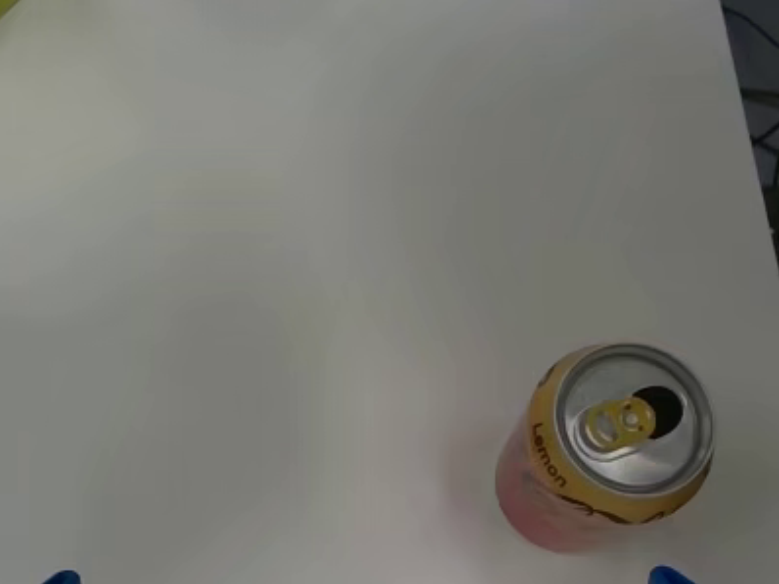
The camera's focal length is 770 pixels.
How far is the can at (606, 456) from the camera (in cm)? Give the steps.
Actual span ≈ 6.2 cm
Edges: (563, 359), (636, 523)
Span in the image = √((636 - 563)² + (523 - 359)²) = 180 px
Distance = focal length · actual span / span in the image = 770 · 6.2 / 180 = 26.5 cm
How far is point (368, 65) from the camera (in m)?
0.47
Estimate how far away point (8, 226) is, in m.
0.44
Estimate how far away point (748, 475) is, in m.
0.38
